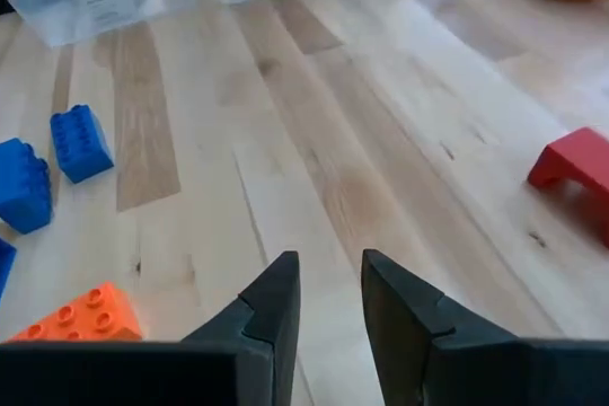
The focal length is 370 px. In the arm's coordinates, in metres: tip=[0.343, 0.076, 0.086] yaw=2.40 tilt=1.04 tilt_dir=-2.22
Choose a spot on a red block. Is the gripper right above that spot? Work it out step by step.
Red block: pixel (582, 158)
Going straight down, the gripper lands at: (345, 359)
Offset right in the picture ≈ 0.136 m
Offset up in the picture ≈ 0.088 m
Picture right, in the arm's axes = (cos(yaw), sin(yaw)) = (cos(2.40), sin(2.40)) = (-0.737, 0.675)
Picture up, in the arm's axes = (-sin(yaw), cos(yaw)) = (-0.675, -0.737)
Move = offset right * picture right + offset up * picture up = 0.136 * (-0.737, 0.675) + 0.088 * (-0.675, -0.737) = (-0.160, 0.027) m
New position = tip + move = (0.343, 0.076) + (-0.160, 0.027) = (0.183, 0.103) m
Length of the move = sqrt((-0.160)^2 + 0.027^2) = 0.162 m
Lined up (within 0.02 m)? 0.162 >= 0.02, so no
